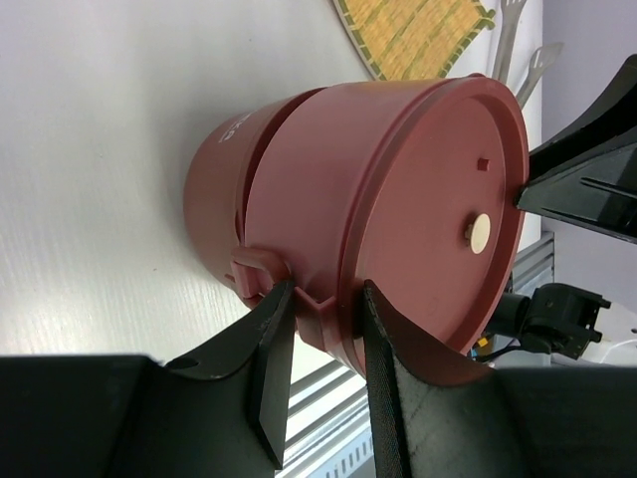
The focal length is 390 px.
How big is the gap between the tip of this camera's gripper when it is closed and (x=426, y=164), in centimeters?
6.6

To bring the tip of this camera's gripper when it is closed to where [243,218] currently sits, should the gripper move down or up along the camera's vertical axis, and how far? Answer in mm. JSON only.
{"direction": "up", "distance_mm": 29}

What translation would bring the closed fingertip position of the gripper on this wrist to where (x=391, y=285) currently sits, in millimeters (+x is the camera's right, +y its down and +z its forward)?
(28, 0, 18)

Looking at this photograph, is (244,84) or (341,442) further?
(341,442)

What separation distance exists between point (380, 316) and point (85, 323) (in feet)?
0.701

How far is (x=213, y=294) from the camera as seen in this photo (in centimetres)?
29.5

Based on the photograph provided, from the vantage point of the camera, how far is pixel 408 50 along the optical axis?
1.353ft

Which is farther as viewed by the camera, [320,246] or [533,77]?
[533,77]

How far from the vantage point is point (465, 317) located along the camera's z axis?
0.222 meters

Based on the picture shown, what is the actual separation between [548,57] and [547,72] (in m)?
0.063

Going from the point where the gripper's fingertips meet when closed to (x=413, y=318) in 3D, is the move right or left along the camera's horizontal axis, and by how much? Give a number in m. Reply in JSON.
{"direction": "right", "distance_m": 0.042}

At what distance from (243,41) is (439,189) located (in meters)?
0.207

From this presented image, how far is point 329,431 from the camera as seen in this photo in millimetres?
394

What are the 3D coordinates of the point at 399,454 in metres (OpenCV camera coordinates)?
(0.013, 0.038, 0.068)

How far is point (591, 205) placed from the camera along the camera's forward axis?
0.217 meters

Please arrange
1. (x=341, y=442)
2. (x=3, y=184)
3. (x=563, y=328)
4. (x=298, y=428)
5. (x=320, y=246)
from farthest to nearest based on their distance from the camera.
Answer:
(x=563, y=328)
(x=341, y=442)
(x=298, y=428)
(x=3, y=184)
(x=320, y=246)

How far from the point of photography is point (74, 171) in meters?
0.228

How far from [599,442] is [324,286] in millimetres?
110

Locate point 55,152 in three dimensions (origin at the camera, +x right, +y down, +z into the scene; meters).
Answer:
(-0.154, -0.050, 0.221)

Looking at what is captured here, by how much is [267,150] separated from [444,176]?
0.079 metres

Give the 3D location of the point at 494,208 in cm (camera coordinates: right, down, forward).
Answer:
(9.3, -1.7, 21.1)

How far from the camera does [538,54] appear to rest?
2.080 ft

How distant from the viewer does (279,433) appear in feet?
0.316

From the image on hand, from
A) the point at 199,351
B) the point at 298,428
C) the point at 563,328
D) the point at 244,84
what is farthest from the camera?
the point at 563,328

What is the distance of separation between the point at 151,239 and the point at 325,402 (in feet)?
0.782

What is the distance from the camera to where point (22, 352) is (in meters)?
0.219

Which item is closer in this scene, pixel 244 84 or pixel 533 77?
pixel 244 84
